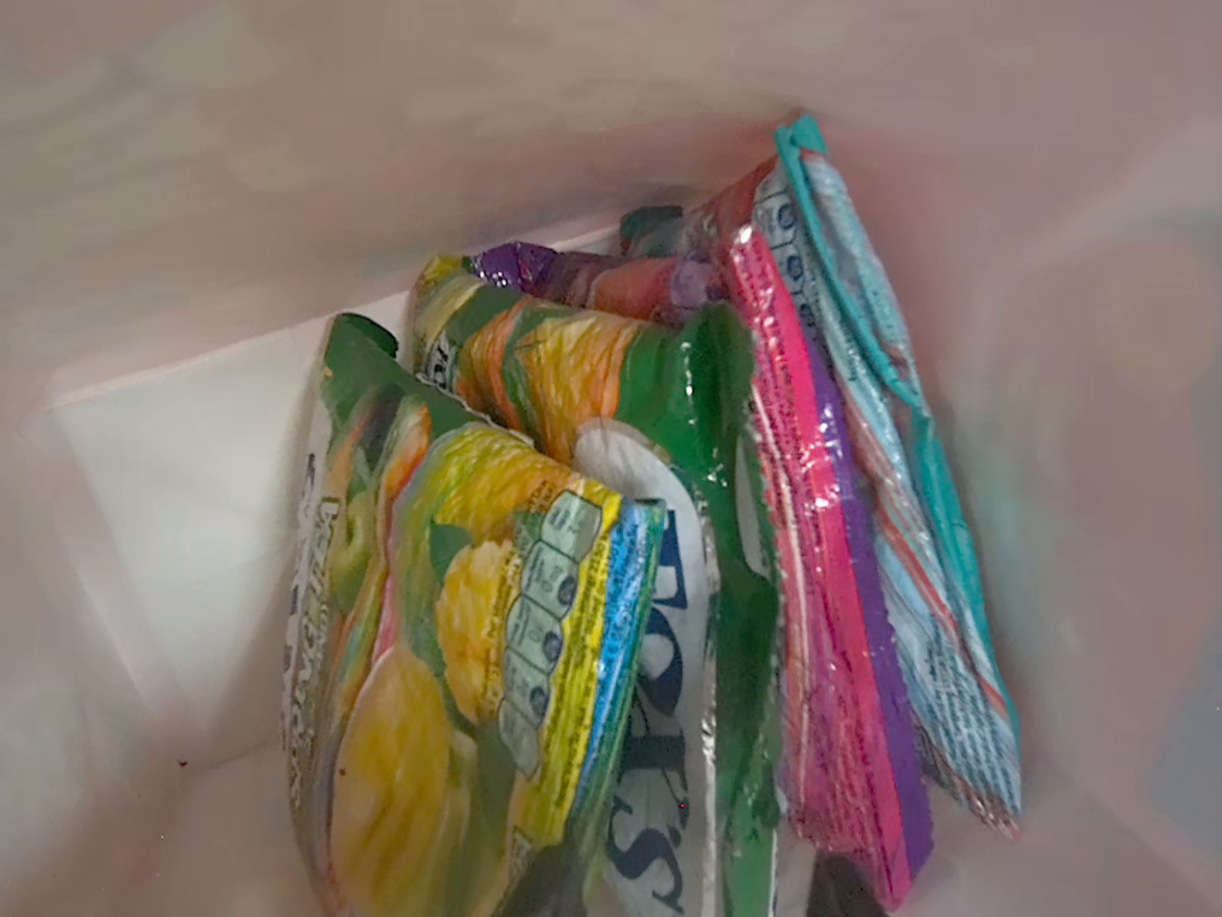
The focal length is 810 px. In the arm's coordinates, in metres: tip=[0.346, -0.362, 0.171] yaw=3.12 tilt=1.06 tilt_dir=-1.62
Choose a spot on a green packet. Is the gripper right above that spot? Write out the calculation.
Green packet: pixel (621, 391)
Going straight down, the gripper lands at: (683, 901)
Gap right in the picture ~ -0.012 m
Gap up in the picture ~ 0.067 m
Picture right, in the arm's axes = (cos(yaw), sin(yaw)) = (cos(3.12), sin(3.12)) = (-1.000, 0.022)
Picture up, in the arm's axes = (-sin(yaw), cos(yaw)) = (-0.022, -1.000)
Move = gap right * picture right + gap up * picture up = -0.012 * (-1.000, 0.022) + 0.067 * (-0.022, -1.000) = (0.011, -0.067) m
Target = tip + move = (0.346, -0.362) + (0.011, -0.067) = (0.357, -0.429) m
Distance to move = sqrt(0.011**2 + (-0.067)**2) = 0.068 m
Lined up (within 0.02 m)? 0.068 >= 0.02, so no
